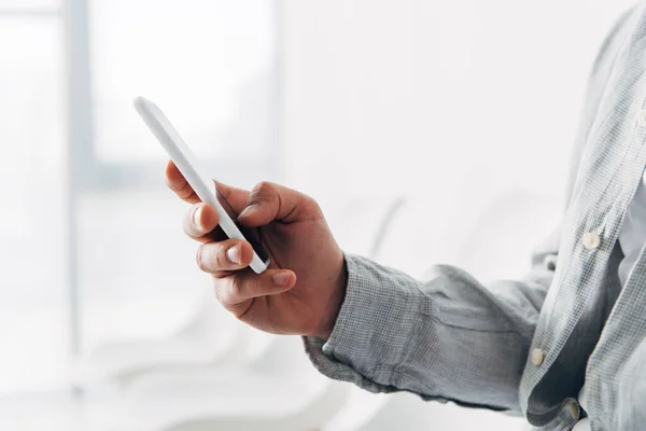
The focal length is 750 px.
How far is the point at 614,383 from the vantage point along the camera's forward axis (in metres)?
0.55

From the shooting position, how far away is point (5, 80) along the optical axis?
2.46m

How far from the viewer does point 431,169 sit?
82.0 inches

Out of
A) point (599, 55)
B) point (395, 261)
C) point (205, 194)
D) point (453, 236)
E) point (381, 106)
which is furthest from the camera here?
point (381, 106)

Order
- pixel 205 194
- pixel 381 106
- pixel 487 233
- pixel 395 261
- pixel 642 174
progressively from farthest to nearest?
1. pixel 381 106
2. pixel 395 261
3. pixel 487 233
4. pixel 642 174
5. pixel 205 194

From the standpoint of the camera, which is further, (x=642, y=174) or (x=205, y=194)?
(x=642, y=174)

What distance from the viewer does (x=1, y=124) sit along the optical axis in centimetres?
248

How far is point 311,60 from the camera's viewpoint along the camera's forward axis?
2559 mm

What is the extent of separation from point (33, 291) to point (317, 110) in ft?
3.73

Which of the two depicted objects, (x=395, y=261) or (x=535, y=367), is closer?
(x=535, y=367)

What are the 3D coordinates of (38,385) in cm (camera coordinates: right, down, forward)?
(-97, 58, 255)

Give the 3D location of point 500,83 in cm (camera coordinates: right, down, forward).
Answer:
(40, -30, 169)

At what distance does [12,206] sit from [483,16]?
1631 millimetres

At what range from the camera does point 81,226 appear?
244 cm

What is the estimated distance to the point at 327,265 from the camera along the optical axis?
600 mm

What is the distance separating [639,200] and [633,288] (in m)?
0.09

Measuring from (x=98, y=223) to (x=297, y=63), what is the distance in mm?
855

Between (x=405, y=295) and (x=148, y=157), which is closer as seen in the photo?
(x=405, y=295)

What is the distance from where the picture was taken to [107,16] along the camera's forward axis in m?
2.42

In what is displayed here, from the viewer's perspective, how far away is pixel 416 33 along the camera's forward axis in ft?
7.53

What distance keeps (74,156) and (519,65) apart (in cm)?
153

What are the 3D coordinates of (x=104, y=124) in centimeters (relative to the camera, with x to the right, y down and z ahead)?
(-72, -30, 246)

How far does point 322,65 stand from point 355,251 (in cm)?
125
